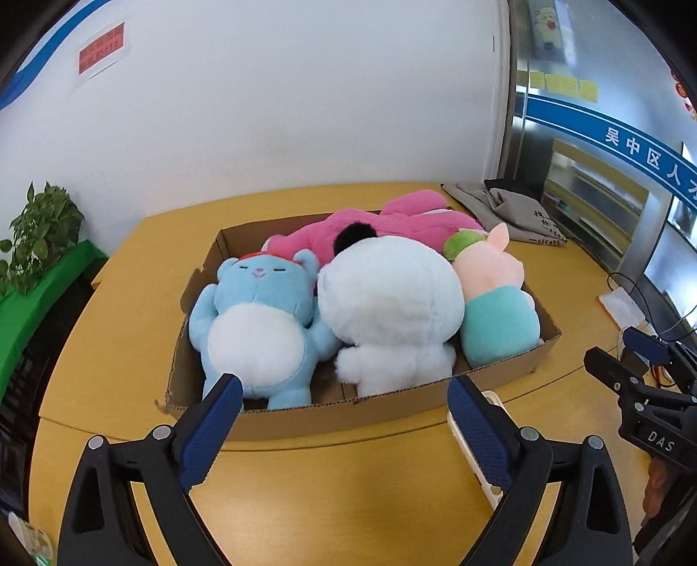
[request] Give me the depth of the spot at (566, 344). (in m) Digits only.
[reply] 0.332
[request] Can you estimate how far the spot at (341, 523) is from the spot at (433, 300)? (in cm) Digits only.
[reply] 23.5
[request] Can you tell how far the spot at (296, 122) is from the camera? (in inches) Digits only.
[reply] 26.8
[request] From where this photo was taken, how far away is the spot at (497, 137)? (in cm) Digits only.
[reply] 76.6
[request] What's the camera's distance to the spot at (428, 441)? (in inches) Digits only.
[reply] 9.9
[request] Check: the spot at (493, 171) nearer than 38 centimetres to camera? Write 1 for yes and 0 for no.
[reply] 0
